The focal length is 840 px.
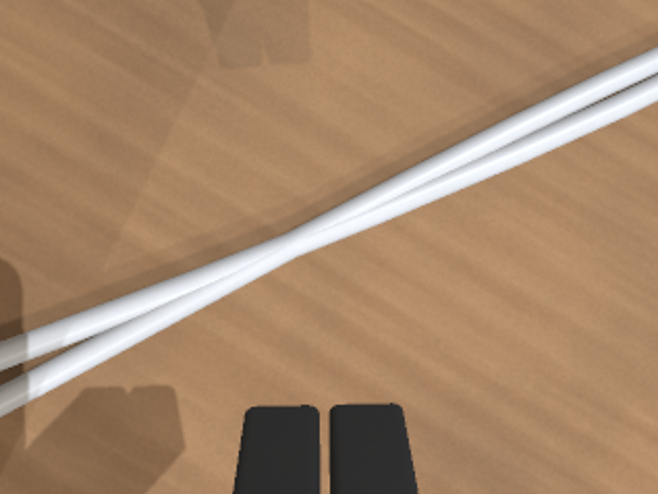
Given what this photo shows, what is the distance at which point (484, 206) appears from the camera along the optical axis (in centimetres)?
18.4

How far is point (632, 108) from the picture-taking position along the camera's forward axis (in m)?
0.182

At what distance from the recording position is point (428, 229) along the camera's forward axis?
182 millimetres

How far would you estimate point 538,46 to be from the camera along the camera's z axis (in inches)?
7.28

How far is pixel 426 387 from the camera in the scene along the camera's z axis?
18.2 cm
